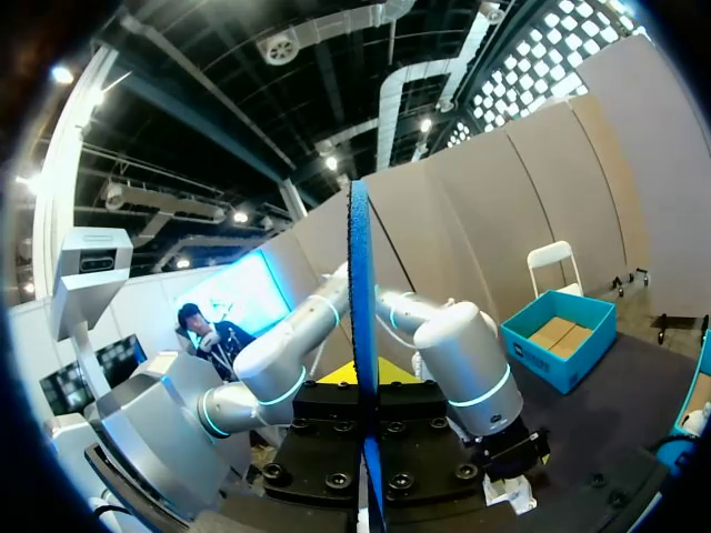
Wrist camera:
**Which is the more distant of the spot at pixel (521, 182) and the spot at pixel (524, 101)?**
the spot at pixel (524, 101)

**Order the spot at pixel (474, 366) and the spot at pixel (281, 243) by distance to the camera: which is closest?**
the spot at pixel (474, 366)

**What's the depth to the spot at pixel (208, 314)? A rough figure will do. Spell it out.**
one hundred seventy-five centimetres

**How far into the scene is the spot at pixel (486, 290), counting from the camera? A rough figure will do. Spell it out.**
one hundred ninety-five centimetres

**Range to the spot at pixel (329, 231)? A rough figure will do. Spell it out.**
one hundred ninety centimetres

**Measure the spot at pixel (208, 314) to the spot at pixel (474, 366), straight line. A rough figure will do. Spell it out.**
two hundred twenty-three centimetres

